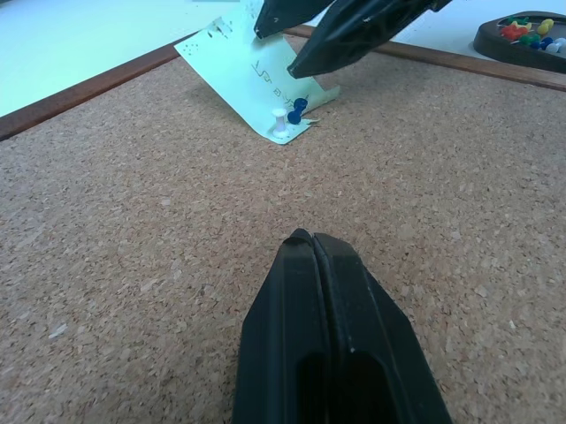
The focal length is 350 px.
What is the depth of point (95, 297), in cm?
10.1
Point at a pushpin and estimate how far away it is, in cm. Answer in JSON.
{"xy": [299, 105], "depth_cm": 16.8}
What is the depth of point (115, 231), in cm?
11.9
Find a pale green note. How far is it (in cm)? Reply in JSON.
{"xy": [244, 66], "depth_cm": 17.0}
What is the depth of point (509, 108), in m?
0.17
